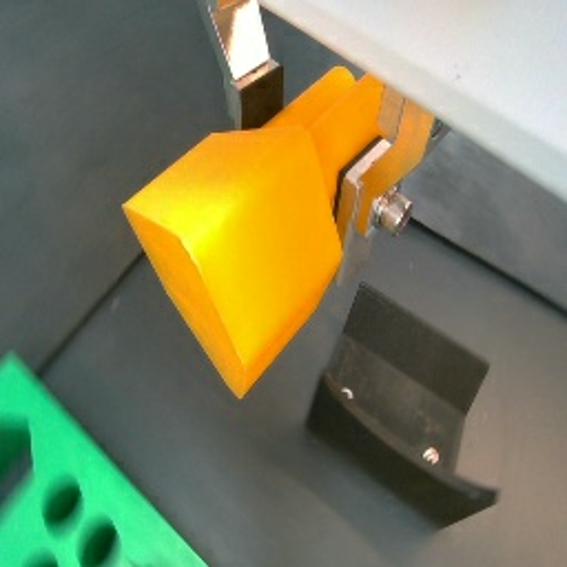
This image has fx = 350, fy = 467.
* **deeper object, pixel (346,390) vs pixel (306,233):** pixel (346,390)
* **pixel (348,472) camera depth (millimeters):** 279
* **depth of pixel (136,27) (millimeters):** 354
* **pixel (428,399) camera range (millimeters):** 305
* **measured distance pixel (136,27) to pixel (173,532) (millimeters):** 354
* **farther from viewpoint pixel (25,293) vs pixel (173,532):** pixel (25,293)
